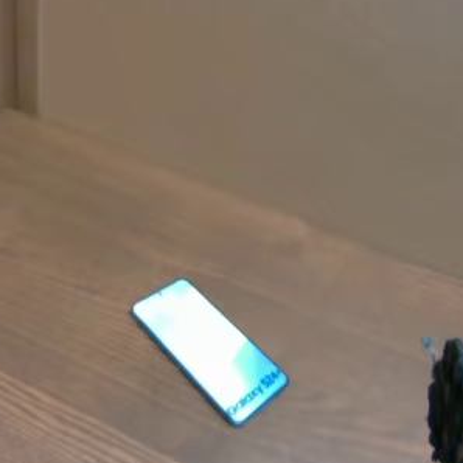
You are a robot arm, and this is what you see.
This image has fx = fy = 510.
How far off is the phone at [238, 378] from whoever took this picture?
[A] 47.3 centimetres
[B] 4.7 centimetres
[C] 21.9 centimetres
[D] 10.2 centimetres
[A] 47.3 centimetres
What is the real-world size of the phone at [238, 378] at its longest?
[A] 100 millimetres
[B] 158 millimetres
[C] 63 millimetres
[B] 158 millimetres
